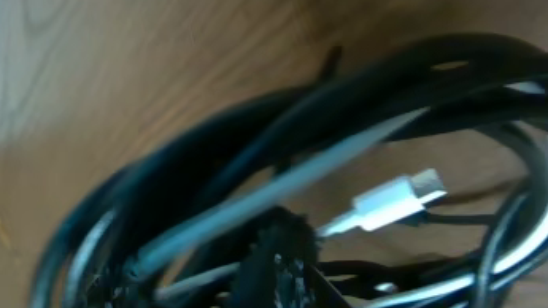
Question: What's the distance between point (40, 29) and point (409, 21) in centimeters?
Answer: 39

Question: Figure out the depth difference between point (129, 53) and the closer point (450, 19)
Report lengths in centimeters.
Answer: 17

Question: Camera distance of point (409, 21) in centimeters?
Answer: 24

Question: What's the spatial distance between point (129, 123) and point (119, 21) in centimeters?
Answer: 9

